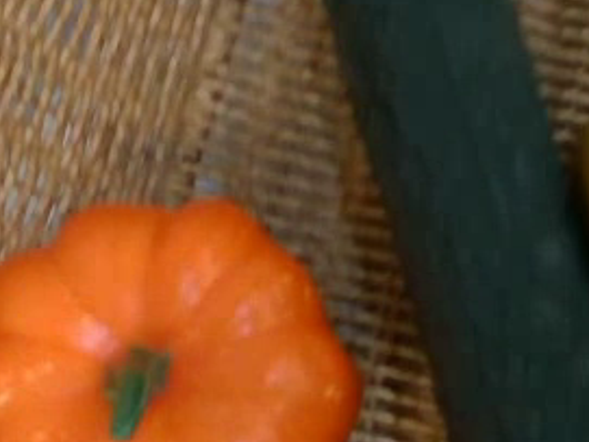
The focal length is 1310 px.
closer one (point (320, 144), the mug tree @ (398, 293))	no mug tree in this image
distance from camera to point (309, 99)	31.6cm
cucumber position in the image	(483, 231)
